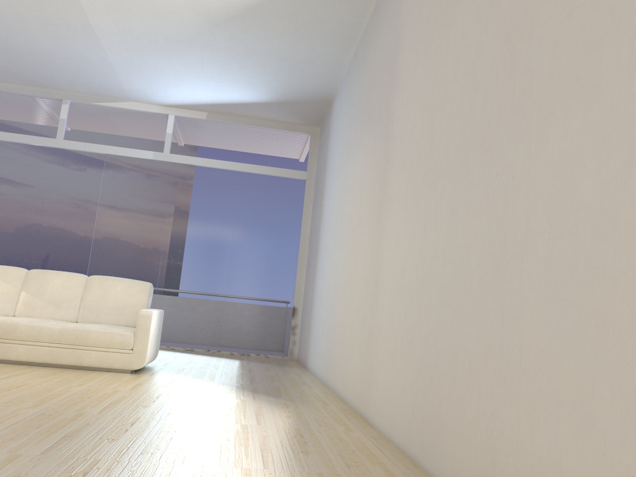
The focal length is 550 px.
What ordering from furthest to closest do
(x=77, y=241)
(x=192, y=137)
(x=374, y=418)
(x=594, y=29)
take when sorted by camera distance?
(x=77, y=241), (x=192, y=137), (x=374, y=418), (x=594, y=29)

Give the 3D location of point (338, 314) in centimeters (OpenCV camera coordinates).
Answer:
(19, 71, 517)

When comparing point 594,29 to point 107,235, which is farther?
point 107,235

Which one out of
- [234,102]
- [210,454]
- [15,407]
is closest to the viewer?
[210,454]

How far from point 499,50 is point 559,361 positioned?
4.23 feet

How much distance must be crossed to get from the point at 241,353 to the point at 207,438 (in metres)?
5.38

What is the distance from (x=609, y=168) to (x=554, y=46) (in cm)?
56

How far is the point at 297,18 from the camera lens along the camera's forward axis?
552cm

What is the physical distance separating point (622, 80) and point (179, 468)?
2023mm

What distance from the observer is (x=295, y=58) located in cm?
637

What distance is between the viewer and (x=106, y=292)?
5469mm

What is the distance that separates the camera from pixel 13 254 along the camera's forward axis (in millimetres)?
12143

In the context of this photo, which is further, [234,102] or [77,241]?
[77,241]

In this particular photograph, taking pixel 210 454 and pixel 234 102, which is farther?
pixel 234 102

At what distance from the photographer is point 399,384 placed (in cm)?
305

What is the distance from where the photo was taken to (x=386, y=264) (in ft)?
11.9

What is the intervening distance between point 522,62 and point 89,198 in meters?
13.1

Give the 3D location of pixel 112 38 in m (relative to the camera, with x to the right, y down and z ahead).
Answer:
(-2.36, -2.30, 6.32)

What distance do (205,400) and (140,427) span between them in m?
1.02

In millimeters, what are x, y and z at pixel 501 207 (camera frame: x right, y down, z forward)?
(683, -114, 2048)

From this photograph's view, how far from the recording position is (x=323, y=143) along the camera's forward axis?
790 centimetres

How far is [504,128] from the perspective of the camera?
211 centimetres

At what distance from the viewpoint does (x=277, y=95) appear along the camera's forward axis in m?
7.50
